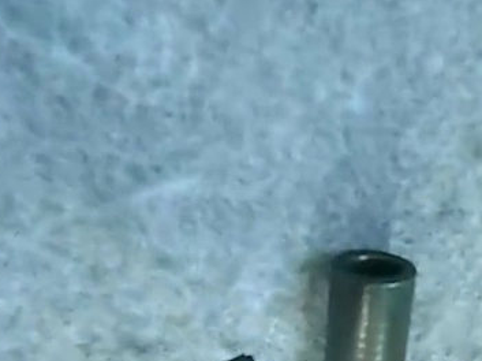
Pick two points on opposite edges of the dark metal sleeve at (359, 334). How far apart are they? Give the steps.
Physical size: about 1.7 cm
Endpoints: (327, 331), (407, 340)
Size in pixels = sqrt((407 - 327)^2 + (340 - 331)^2) = 81 px
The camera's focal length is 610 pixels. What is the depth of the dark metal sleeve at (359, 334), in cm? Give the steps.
Distance = focal length * physical size / size in pixels = 610 * 1.7 / 81 = 12.8 cm
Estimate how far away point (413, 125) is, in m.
0.127
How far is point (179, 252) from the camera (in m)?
0.127
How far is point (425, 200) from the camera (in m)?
0.134
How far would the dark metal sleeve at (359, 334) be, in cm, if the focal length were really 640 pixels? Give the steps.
Distance = focal length * physical size / size in pixels = 640 * 1.7 / 81 = 13.4 cm
